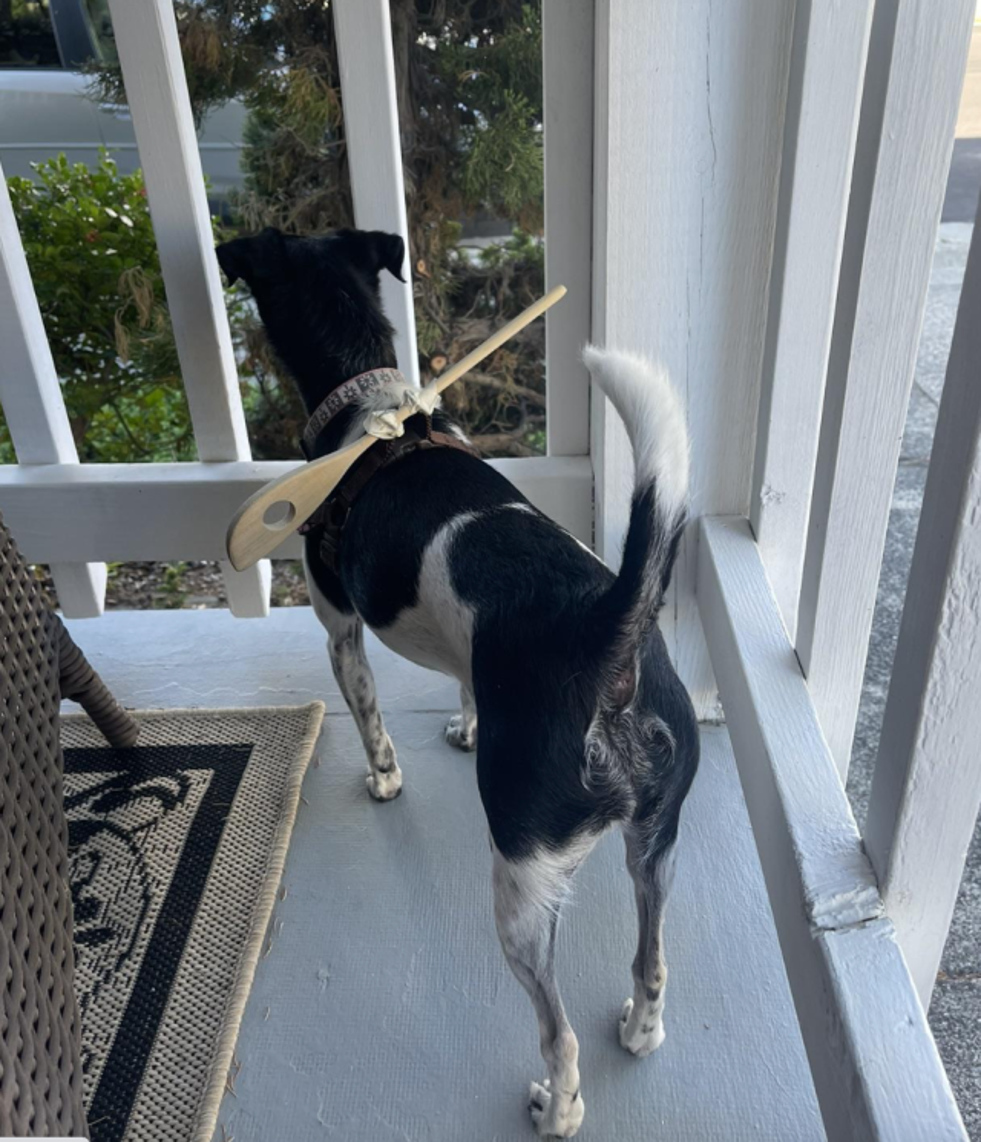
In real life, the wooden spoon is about 12 inches long.
